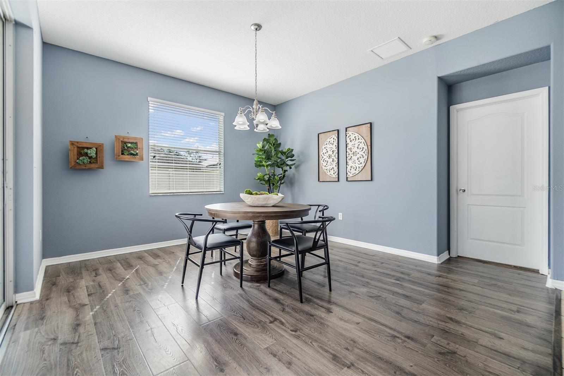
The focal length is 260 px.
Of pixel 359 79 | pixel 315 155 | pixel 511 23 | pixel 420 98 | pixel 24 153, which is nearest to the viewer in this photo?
pixel 24 153

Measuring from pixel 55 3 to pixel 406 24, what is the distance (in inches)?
139

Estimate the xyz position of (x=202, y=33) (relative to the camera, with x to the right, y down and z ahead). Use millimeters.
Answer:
(-908, -1765, 2914)

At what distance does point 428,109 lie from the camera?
328 cm

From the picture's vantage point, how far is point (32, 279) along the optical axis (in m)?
2.15

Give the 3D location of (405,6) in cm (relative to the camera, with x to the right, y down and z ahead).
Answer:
(120, -177, 248)

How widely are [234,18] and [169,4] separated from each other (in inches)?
24.8

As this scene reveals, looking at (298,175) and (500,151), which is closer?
(500,151)

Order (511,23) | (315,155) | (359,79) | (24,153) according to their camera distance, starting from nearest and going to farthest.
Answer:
(24,153), (511,23), (359,79), (315,155)

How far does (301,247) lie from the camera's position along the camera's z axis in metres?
2.28

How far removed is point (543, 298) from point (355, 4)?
3.15 m

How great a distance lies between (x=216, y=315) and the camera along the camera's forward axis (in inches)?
76.2

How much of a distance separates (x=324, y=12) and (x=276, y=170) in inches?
131

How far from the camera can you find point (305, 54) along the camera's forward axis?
135 inches

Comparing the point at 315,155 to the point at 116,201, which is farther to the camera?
the point at 315,155

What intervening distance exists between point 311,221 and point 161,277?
1769mm

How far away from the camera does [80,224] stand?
10.9 ft

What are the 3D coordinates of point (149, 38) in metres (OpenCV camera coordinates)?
(-1.56, -1.77, 3.02)

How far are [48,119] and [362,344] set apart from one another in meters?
4.13

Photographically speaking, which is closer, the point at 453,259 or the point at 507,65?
the point at 507,65

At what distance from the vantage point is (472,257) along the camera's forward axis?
11.0 feet

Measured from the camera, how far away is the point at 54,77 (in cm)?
317

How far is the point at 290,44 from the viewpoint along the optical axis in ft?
10.4
